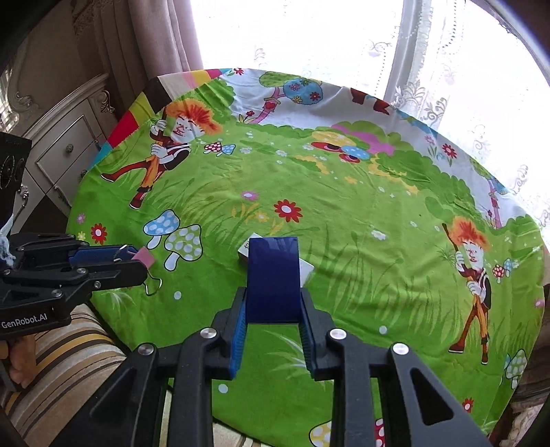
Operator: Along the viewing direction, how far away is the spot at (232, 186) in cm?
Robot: ~30.3 cm
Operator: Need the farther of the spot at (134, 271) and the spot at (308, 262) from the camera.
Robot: the spot at (308, 262)
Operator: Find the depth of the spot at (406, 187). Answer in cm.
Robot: ~31.1 cm
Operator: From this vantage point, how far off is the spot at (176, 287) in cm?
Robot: ~22.1 cm
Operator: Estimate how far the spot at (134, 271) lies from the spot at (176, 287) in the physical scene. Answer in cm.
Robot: ~10.6 cm
